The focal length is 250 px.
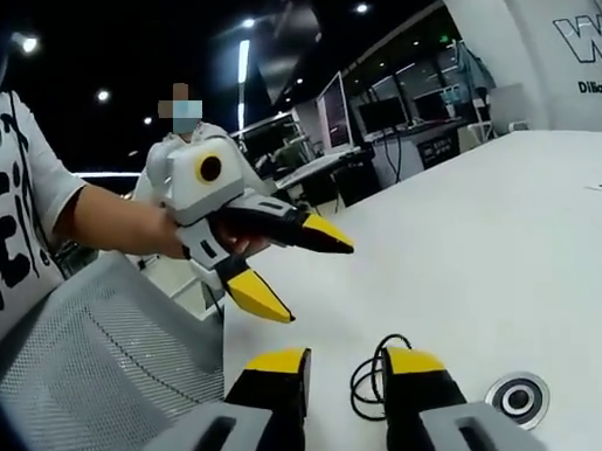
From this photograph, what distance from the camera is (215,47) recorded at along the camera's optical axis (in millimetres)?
2371

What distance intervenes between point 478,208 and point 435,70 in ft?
12.353

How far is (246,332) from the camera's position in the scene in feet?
0.958

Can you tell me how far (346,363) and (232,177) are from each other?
0.200 metres

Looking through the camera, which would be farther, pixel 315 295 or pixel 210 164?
pixel 315 295

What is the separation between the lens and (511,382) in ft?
0.261

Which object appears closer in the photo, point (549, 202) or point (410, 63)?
point (549, 202)

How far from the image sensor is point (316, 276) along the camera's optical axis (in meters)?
0.356

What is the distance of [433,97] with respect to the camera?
2534mm

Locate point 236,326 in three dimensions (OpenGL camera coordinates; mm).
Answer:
(-92, -137, -314)

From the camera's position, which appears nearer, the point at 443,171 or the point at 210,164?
the point at 210,164

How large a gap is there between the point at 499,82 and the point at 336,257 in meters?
2.594

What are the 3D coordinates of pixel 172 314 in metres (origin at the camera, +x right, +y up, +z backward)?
(-0.168, -0.110, -0.271)

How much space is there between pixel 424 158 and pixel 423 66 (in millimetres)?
2254

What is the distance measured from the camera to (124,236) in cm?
25.6

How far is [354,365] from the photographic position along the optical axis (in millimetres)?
180

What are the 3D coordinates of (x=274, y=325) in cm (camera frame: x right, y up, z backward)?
(-3.6, -12.1, -28.5)

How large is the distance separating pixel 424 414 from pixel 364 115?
2798 millimetres

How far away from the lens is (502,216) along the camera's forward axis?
26.2 cm

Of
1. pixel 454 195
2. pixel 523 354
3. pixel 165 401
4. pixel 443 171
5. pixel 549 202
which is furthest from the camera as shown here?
pixel 443 171

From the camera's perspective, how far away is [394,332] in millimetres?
194

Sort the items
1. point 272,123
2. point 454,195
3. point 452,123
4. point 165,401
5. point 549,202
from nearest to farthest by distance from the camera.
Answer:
1. point 165,401
2. point 549,202
3. point 454,195
4. point 452,123
5. point 272,123

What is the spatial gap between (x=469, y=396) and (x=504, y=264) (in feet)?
0.500
